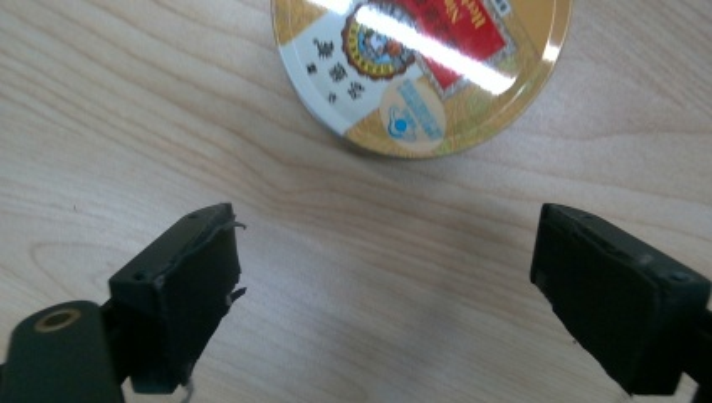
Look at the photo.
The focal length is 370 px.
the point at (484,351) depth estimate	0.126 metres
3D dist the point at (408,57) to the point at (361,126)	0.019 metres
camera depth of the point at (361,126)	0.088 metres
